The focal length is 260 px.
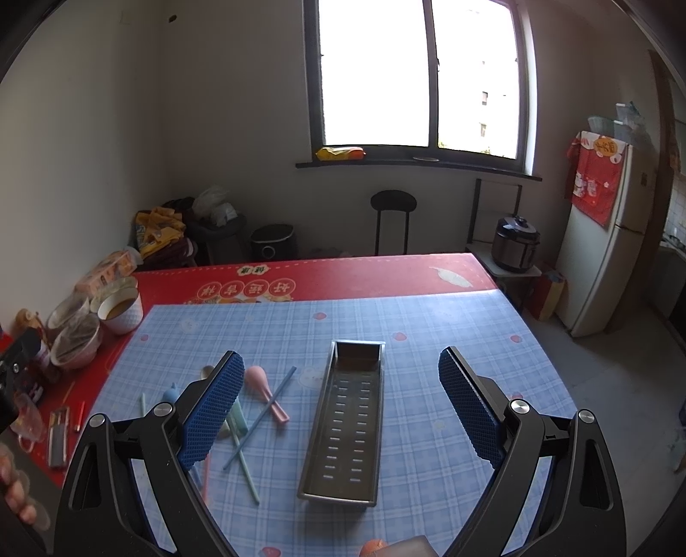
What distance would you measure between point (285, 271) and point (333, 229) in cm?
78.3

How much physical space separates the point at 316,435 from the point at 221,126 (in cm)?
148.3

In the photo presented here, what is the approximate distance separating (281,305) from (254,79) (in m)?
1.240

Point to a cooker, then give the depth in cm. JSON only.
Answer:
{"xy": [515, 242], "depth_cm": 114.4}

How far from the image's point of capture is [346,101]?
4.023 ft

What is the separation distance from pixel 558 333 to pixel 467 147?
141.7 cm

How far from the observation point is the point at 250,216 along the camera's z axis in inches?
56.14

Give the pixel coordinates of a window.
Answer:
(420, 77)

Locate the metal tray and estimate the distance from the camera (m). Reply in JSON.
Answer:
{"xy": [347, 428], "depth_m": 0.362}

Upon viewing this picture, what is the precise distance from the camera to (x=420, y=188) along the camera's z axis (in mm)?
1372

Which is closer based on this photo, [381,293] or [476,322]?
[476,322]

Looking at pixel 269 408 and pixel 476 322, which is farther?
pixel 476 322

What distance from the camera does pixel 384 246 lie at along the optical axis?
4.972 feet

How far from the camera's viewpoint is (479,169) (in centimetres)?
128.9

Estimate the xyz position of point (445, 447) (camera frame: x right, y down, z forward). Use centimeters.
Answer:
(16.0, 24.4, 31.7)

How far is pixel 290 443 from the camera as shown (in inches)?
13.47

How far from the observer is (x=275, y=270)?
765 mm

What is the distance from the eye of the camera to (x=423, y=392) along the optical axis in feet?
1.337

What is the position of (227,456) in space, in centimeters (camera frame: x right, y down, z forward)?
(-16.9, 26.3, 31.6)

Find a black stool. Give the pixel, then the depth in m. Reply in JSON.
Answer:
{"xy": [393, 201], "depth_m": 1.331}

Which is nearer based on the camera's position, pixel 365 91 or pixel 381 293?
pixel 381 293

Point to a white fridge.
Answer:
[608,240]
